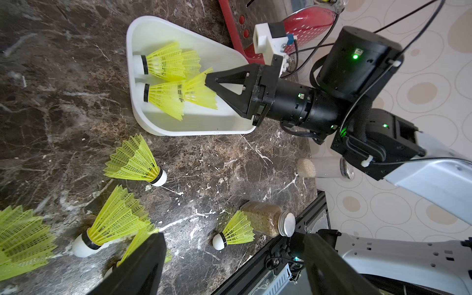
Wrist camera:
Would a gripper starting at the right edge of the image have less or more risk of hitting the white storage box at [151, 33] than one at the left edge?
Less.
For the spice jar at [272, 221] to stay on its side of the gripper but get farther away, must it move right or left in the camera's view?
Right.
